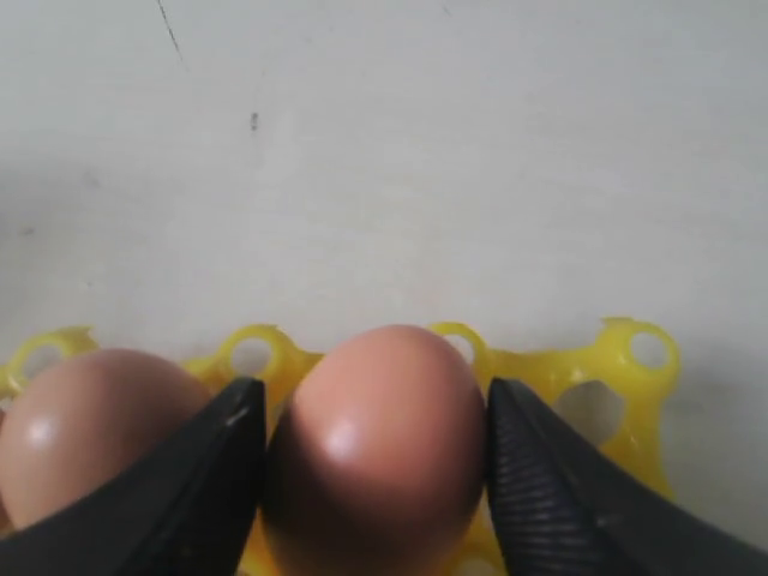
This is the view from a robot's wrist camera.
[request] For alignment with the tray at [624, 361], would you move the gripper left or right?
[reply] right
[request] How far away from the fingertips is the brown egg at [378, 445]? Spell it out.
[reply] two centimetres
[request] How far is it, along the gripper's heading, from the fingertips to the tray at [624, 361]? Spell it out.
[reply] five centimetres
